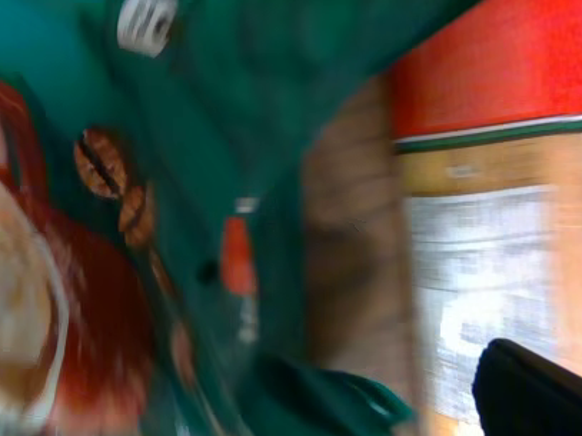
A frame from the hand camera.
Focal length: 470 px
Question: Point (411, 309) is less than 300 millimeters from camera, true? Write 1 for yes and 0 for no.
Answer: 1

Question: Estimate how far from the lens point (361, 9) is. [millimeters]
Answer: The camera is 111 millimeters from point (361, 9).

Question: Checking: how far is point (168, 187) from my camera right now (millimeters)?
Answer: 82 millimeters, roughly.

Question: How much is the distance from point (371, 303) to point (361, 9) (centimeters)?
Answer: approx 11.9 centimeters

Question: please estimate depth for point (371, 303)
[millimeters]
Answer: Approximately 194 millimeters.

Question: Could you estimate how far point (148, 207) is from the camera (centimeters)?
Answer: Estimated at 7.8 centimeters.

